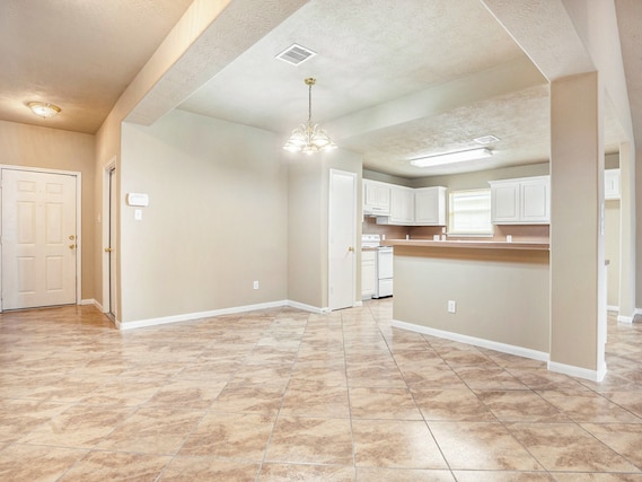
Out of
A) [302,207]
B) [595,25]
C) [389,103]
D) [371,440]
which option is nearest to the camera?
[371,440]

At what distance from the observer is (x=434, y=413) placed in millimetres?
2295

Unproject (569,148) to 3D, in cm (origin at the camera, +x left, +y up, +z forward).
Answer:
(-195, 73, 292)

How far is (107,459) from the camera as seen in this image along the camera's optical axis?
179 centimetres

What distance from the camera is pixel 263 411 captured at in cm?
232

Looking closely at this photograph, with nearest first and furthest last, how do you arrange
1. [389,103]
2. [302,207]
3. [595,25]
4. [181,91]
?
[595,25] < [181,91] < [389,103] < [302,207]

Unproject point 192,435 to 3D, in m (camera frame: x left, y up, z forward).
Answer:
(0.72, -1.08, 2.03)

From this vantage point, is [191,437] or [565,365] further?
[565,365]

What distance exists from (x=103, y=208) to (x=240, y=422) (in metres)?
4.32

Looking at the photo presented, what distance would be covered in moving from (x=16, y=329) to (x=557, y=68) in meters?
6.09

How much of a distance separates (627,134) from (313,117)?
393 cm

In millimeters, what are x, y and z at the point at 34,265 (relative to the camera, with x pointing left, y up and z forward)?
(4339, -376, 5489)

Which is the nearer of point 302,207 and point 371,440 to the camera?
point 371,440

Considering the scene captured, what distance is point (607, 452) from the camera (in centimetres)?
191

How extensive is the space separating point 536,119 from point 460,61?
59.5 inches

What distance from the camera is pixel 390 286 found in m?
6.82

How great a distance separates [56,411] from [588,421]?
10.7ft

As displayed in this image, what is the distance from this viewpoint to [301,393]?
2590 millimetres

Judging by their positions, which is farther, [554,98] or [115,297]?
[115,297]

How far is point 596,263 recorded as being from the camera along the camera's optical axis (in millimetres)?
2792

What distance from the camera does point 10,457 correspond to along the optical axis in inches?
71.3

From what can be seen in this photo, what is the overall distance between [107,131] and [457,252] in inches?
187

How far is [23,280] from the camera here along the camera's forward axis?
5409mm
